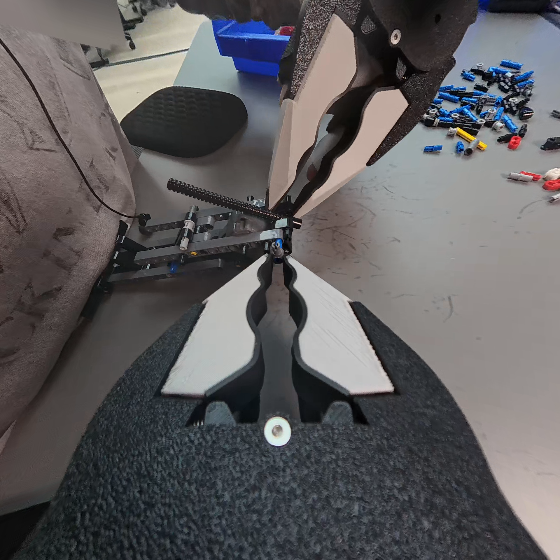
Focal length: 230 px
- the spot at pixel [210, 386] depth estimate (m): 0.064
- the spot at pixel [404, 190]/the spot at pixel [281, 399] closer to camera: spot at pixel [281, 399]
- the spot at pixel [390, 292]–the spot at pixel [404, 190] distance (m): 0.112
